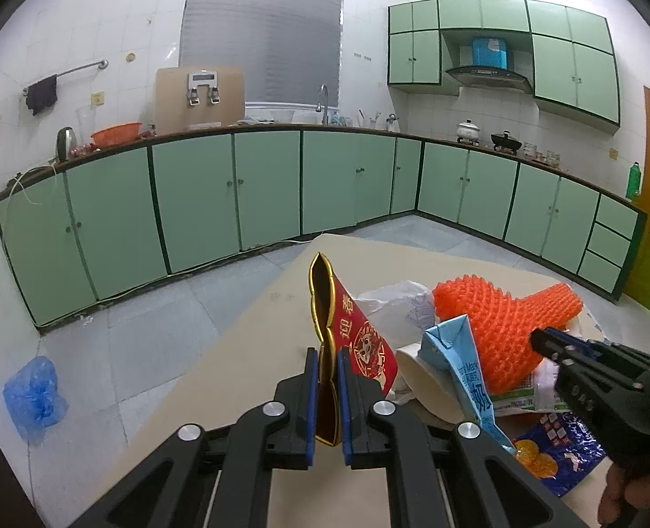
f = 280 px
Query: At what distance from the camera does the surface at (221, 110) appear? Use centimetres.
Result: 132.8 centimetres.
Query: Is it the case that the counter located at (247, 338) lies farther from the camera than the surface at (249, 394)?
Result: Yep.
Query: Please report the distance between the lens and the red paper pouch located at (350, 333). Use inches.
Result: 5.4 inches.
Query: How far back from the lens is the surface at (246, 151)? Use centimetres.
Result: 133.2 centimetres.
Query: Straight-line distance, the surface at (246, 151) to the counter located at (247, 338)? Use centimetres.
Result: 129.0 centimetres.
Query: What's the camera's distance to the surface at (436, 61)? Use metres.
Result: 1.896 metres.
